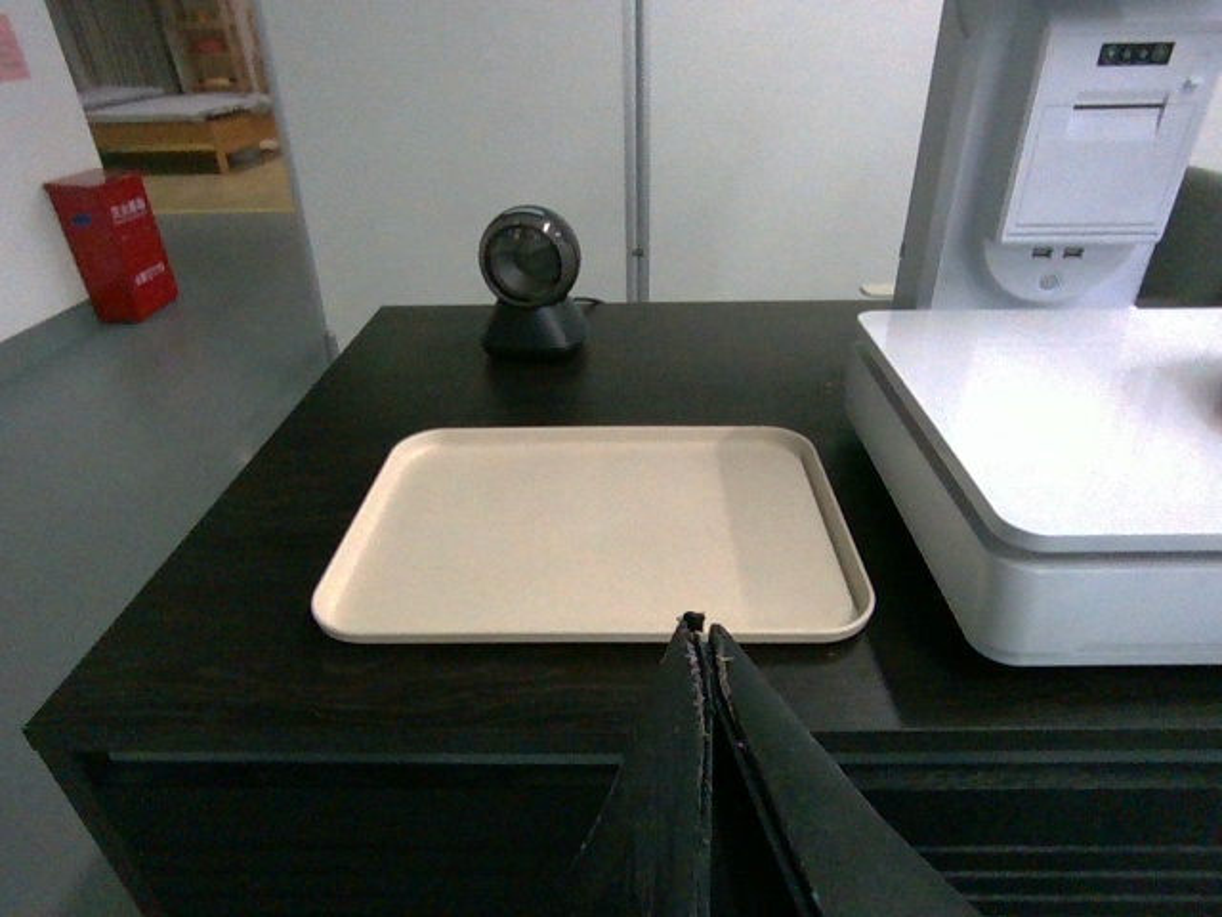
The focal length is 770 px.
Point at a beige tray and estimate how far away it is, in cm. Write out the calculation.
Location: (548, 533)
Opposite edges: (346, 534), (848, 534)
Size in pixels = 848 - 346 = 502 px
Actual size ≈ 30.4 cm
Distance from the camera = focal length · actual size / size in pixels = 770 · 30.4 / 502 = 46.6 cm
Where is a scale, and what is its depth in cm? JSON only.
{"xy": [1054, 96], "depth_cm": 52.9}
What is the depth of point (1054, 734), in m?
0.348
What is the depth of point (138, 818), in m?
0.390
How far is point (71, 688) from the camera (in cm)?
38.2
